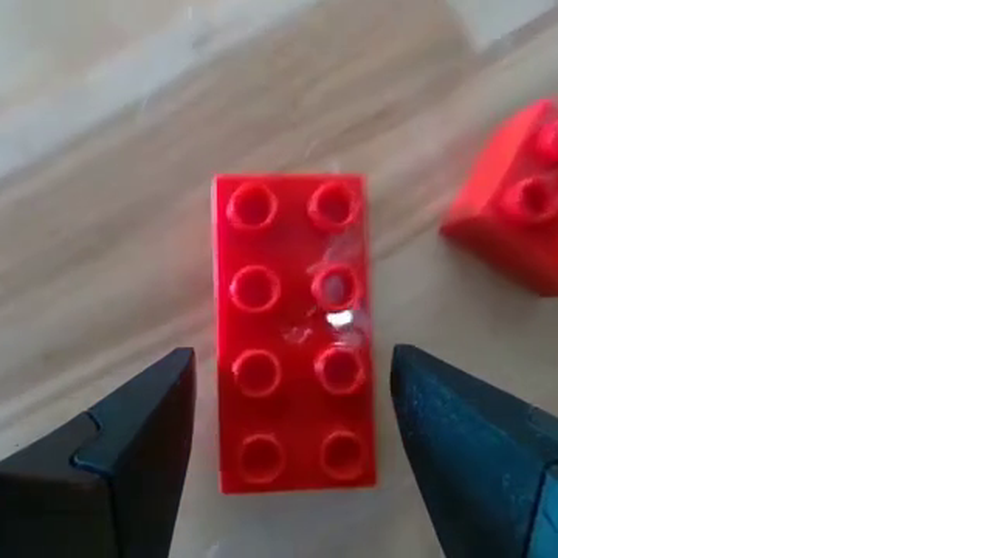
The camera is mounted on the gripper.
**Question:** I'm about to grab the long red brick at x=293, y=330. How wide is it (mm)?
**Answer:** 32 mm.

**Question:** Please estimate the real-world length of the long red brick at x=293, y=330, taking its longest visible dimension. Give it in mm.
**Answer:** 64 mm.

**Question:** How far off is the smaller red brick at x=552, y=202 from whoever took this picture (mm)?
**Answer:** 106 mm.

